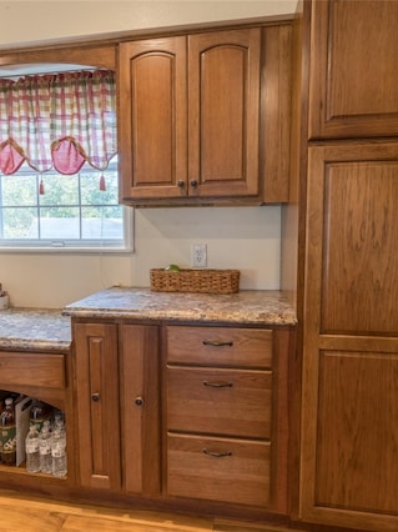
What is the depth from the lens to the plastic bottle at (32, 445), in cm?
187.2
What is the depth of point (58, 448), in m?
1.843
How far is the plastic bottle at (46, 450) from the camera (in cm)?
187.1
